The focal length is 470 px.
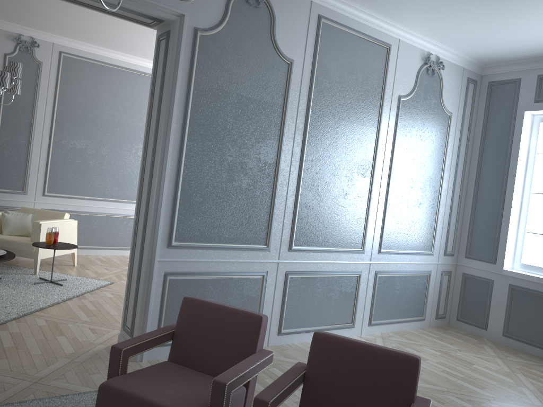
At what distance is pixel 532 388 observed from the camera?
11.2ft

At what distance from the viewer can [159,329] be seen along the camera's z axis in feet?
7.49

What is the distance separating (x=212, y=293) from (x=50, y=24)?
156 inches

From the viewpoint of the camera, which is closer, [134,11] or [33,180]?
[134,11]

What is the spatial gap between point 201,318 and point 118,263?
4098 mm

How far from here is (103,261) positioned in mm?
6032

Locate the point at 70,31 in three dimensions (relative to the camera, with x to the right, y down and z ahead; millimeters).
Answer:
(-2369, -1935, 5535)

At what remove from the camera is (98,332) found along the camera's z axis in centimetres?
345

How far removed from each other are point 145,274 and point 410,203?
8.52 ft

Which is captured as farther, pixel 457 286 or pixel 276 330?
pixel 457 286

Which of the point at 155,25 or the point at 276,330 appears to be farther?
the point at 276,330

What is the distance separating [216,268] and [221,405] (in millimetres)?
1558

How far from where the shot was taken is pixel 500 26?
12.5 ft

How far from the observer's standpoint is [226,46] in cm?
318

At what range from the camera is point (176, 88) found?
2.99 m

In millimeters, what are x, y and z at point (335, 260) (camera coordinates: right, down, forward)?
(536, 552, 3946)

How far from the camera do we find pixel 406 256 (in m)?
4.48

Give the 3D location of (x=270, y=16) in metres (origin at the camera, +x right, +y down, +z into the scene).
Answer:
(-0.01, -1.28, 3.37)

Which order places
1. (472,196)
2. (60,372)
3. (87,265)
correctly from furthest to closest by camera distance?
(87,265)
(472,196)
(60,372)

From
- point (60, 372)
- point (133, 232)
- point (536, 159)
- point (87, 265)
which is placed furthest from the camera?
point (87, 265)

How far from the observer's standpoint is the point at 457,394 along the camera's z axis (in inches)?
124

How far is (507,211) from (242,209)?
279 cm

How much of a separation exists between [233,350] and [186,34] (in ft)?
6.47
